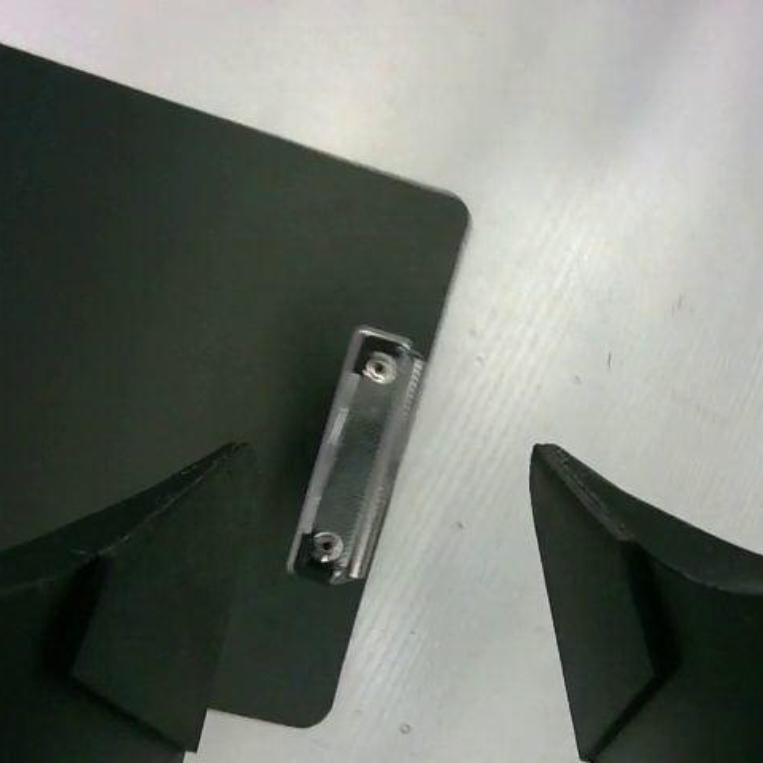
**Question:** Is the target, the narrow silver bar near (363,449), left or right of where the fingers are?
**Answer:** left

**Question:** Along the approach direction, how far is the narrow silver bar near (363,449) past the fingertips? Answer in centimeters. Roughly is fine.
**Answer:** approximately 6 centimeters

